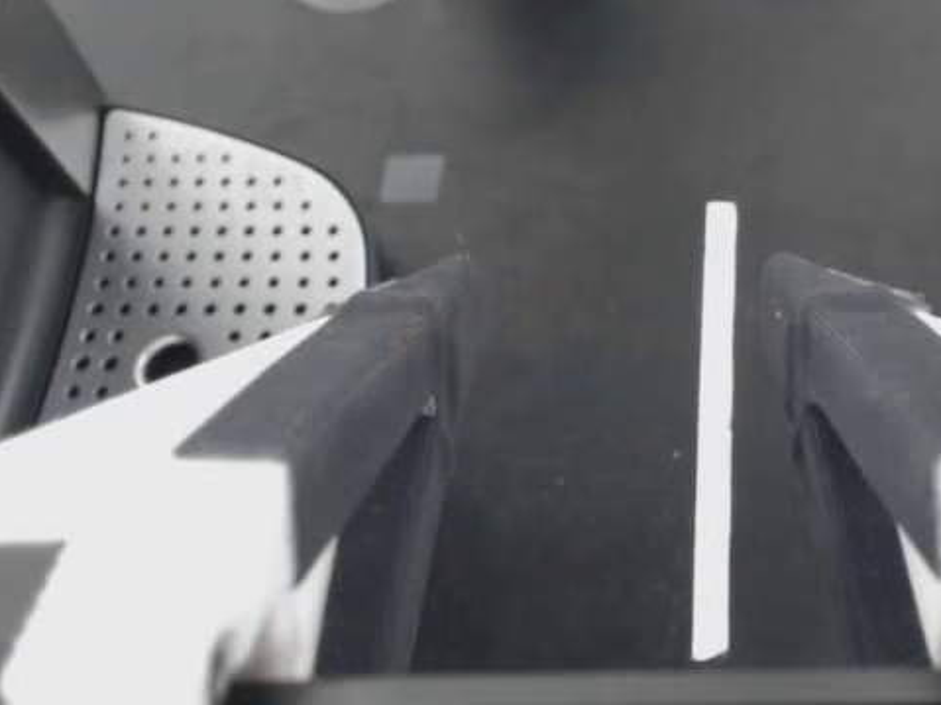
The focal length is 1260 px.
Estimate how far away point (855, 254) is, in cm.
40.2
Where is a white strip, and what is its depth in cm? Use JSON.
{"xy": [710, 568], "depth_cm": 35.7}
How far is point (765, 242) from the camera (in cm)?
40.7
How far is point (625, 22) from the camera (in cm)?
45.5
